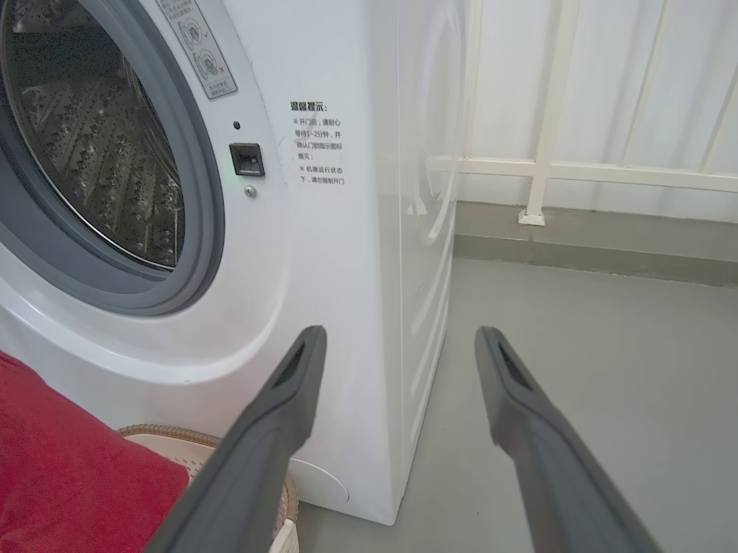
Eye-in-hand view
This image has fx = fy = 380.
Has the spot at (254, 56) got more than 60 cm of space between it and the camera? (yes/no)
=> no
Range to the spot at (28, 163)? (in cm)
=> Maybe 46.8 cm.
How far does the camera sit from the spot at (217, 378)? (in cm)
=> About 39.8 cm.
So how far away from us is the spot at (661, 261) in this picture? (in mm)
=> Depth: 965 mm.
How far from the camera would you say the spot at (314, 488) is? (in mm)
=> It's about 462 mm away.
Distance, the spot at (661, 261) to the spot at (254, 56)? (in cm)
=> Close to 113.1 cm.
